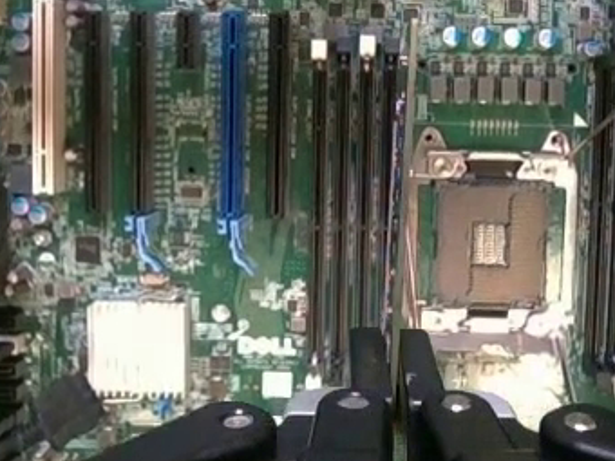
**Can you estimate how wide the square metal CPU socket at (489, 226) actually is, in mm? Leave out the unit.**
49

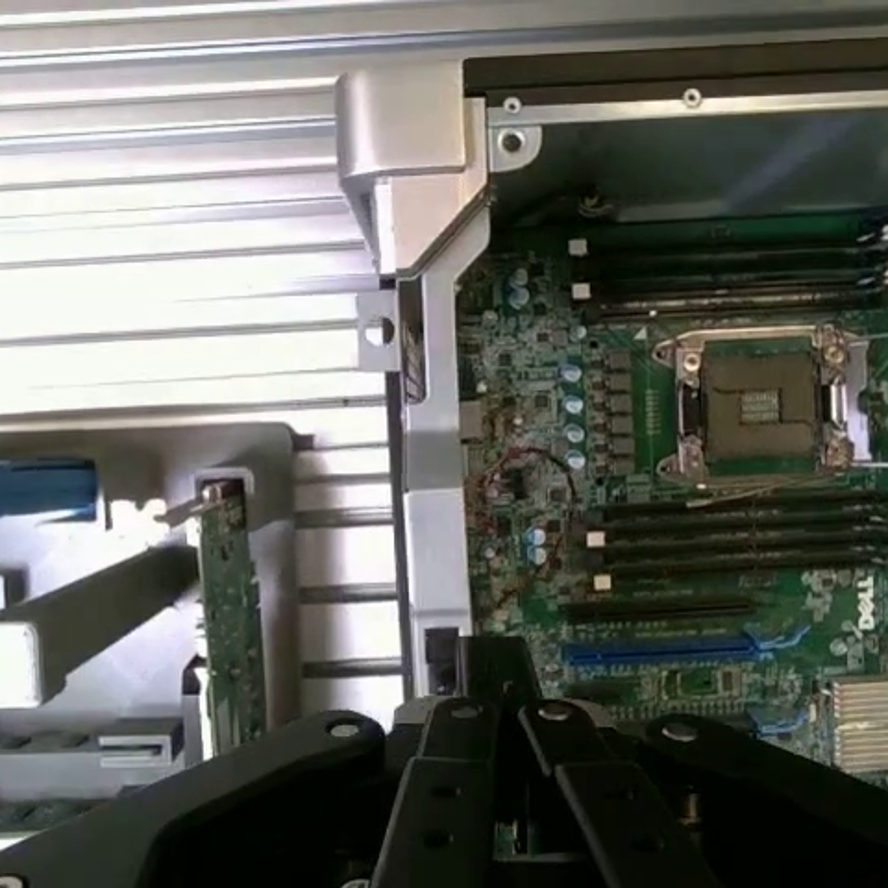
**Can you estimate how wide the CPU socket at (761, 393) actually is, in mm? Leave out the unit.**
80

